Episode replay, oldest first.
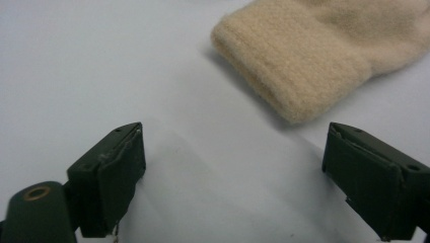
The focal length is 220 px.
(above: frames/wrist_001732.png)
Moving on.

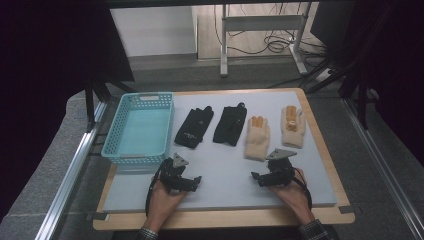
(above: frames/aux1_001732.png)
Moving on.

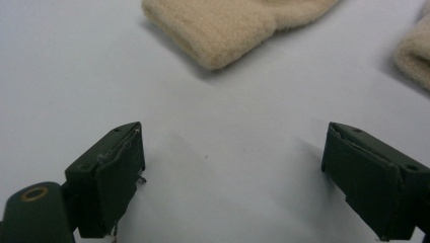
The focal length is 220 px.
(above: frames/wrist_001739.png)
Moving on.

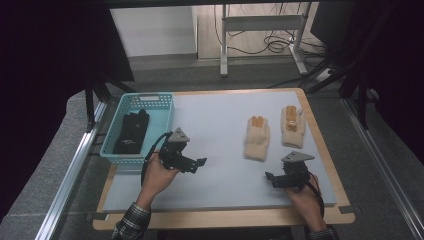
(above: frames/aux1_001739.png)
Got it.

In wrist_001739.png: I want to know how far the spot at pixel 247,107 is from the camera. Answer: 11.7 cm
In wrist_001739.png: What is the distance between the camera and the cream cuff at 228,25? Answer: 12.2 cm
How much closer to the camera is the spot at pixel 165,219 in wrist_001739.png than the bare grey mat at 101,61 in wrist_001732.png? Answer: 4.1 cm
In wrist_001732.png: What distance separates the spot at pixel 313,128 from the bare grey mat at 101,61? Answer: 12.7 cm
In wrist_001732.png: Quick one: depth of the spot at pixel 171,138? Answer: 10.9 cm
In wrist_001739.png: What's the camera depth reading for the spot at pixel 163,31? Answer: 14.6 cm
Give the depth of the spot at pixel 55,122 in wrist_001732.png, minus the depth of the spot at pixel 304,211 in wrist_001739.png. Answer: 2.1 cm
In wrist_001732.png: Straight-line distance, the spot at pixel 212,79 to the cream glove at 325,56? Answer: 5.9 cm
